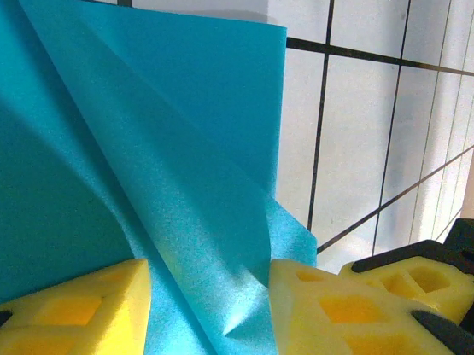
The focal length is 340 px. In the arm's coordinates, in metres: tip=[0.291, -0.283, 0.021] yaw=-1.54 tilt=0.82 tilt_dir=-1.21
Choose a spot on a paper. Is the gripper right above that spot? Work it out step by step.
Paper: at (187, 201)
Spot straight below the gripper: (205, 273)
Offset right in the image ≈ -0.006 m
Offset up in the image ≈ 0.023 m
Image right, in the arm's axes = (cos(yaw), sin(yaw)) = (cos(-1.54), sin(-1.54)) = (0.031, -1.000)
Image up, in the arm's axes = (-sin(yaw), cos(yaw)) = (1.000, 0.031)
Move = offset right × image right + offset up × image up = -0.006 × (0.031, -1.000) + 0.023 × (1.000, 0.031) = (0.023, 0.007) m
New position = tip + move = (0.291, -0.283) + (0.023, 0.007) = (0.314, -0.276) m
Length of the move = √(0.023² + 0.007²) = 0.024 m
Lined up (within 0.02 m)? 0.024 ≥ 0.02, so no
